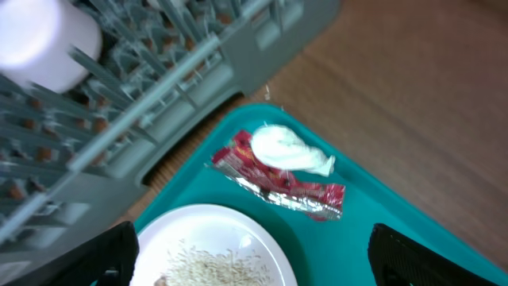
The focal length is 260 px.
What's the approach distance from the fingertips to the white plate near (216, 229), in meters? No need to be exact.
0.13 m.
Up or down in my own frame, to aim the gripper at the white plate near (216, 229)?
Down.
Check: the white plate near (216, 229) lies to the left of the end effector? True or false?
True.
